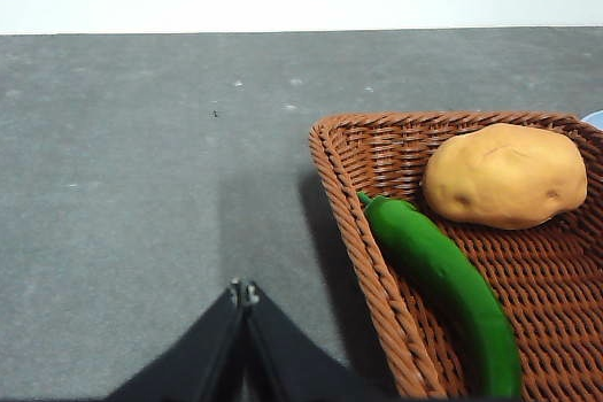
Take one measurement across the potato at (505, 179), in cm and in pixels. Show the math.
Real span ≈ 6.3 cm
Opposite edges: (499, 227), (513, 125)
Span in the image = √((513 − 499)² + (227 − 125)²) = 103 px
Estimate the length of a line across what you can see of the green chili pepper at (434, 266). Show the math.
Real span ≈ 12.4 cm
Opposite edges: (386, 197), (520, 390)
Span in the image = √((520 − 386)² + (390 − 197)²) = 235 px
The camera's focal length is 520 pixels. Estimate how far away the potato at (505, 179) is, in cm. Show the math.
Distance = focal length × real span ÷ span in the image = 520 × 6.3 ÷ 103 = 31.8 cm
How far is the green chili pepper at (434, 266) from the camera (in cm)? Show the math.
Distance = focal length × real span ÷ span in the image = 520 × 12.4 ÷ 235 = 27.4 cm
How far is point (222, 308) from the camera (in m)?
0.114
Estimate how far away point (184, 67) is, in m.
0.618
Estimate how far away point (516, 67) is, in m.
0.635
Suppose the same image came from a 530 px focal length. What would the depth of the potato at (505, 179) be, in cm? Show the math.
Distance = focal length × real span ÷ span in the image = 530 × 6.3 ÷ 103 = 32.4 cm
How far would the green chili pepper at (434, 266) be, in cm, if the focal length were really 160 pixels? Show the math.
Distance = focal length × real span ÷ span in the image = 160 × 12.4 ÷ 235 = 8.4 cm
